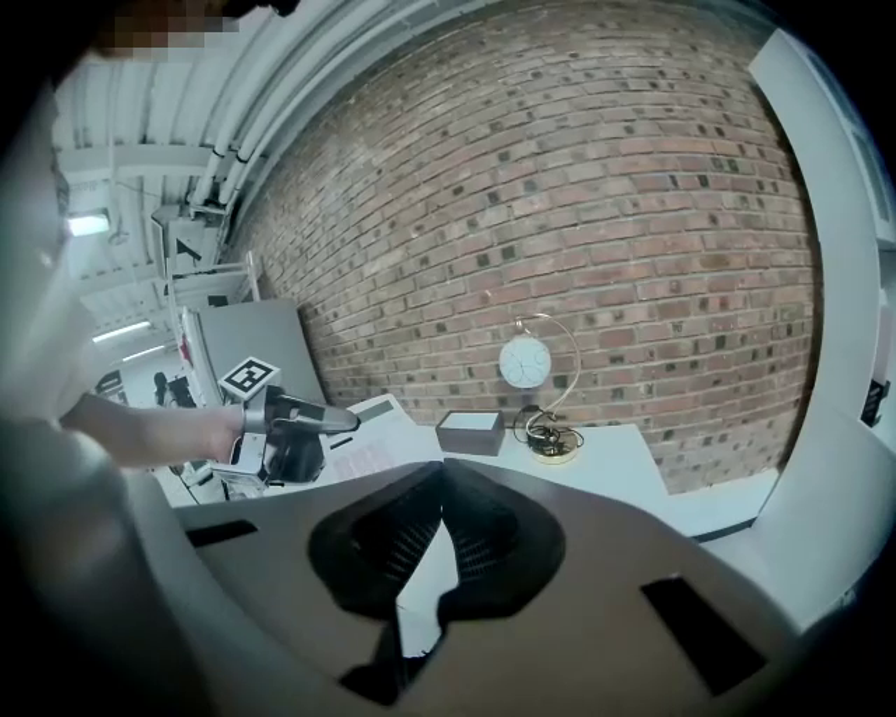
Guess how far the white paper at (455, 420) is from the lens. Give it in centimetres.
71.3 cm

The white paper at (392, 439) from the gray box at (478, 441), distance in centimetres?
43.5 cm

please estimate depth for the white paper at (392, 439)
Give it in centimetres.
25.5 cm

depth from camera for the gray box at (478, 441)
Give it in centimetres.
62.3 cm

